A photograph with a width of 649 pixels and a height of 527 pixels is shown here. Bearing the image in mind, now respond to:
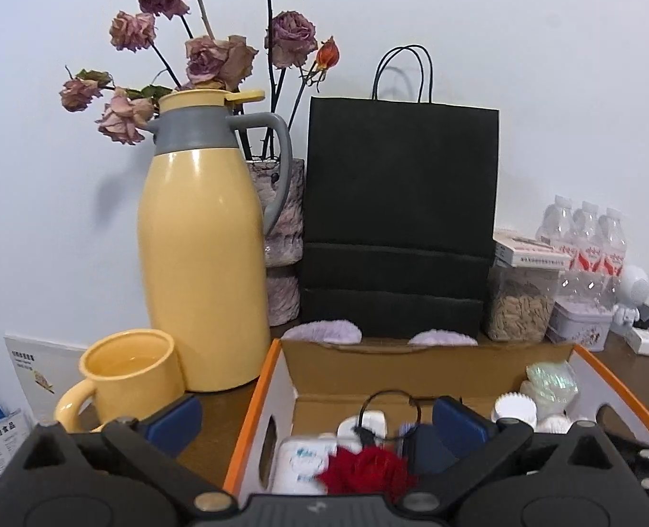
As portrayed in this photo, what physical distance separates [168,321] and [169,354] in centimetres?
5.6

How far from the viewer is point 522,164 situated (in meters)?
0.514

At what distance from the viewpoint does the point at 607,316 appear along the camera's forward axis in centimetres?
42.2

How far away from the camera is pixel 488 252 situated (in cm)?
44.1

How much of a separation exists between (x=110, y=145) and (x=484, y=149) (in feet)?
2.127

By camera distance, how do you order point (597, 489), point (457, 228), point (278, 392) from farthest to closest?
point (457, 228) → point (278, 392) → point (597, 489)

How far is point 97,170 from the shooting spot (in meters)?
0.595

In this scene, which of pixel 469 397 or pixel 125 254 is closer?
pixel 469 397

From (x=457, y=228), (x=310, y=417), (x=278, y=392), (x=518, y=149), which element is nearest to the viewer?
(x=278, y=392)

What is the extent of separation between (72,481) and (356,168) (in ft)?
1.459

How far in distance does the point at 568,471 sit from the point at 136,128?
0.460m

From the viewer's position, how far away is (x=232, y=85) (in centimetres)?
36.4

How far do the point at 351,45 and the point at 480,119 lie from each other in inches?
9.69

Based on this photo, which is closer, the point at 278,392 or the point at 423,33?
the point at 278,392

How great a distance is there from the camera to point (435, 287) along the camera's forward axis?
466 millimetres

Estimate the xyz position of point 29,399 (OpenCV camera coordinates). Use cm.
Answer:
(-98.2, 40.4, 80.2)

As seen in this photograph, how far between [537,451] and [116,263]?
0.746m

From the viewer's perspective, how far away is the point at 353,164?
0.449 meters

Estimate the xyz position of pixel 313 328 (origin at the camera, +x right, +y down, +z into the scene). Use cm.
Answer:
(-1.3, 7.5, 40.0)

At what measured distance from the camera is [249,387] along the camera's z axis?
0.360m

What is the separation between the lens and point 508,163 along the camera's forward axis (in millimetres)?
517

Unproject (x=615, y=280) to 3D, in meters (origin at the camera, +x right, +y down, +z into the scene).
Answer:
(0.530, 0.007, 0.485)

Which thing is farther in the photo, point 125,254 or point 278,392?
point 125,254
